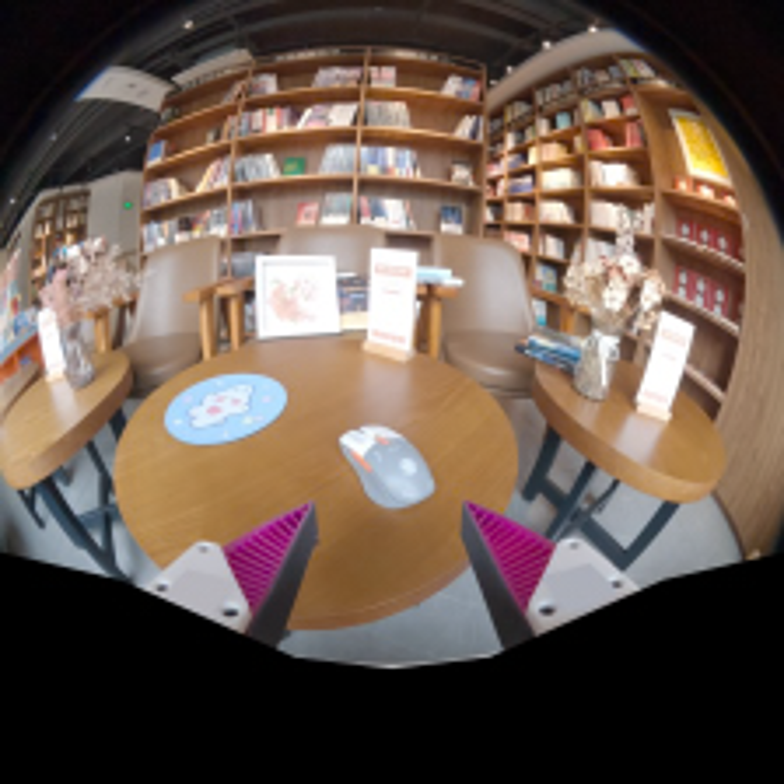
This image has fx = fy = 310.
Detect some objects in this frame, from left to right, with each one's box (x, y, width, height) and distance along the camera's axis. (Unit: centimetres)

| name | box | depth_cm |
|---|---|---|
| brown leather chair | [122, 238, 98, 158] | 102.9 |
| blue round mouse pad | [164, 374, 123, 70] | 40.9 |
| white framed picture | [256, 256, 84, 84] | 97.0 |
| brown leather chair | [276, 224, 112, 49] | 111.7 |
| book | [280, 158, 24, 17] | 164.1 |
| book | [298, 200, 20, 24] | 187.1 |
| book | [318, 192, 36, 32] | 170.5 |
| gray computer mouse | [340, 427, 94, 81] | 28.7 |
| white sign stand | [364, 248, 52, 112] | 55.5 |
| brown leather chair | [434, 234, 102, 162] | 121.4 |
| book | [441, 206, 25, 28] | 193.0 |
| book | [452, 161, 24, 25] | 170.1 |
| glass vase | [574, 312, 49, 90] | 47.5 |

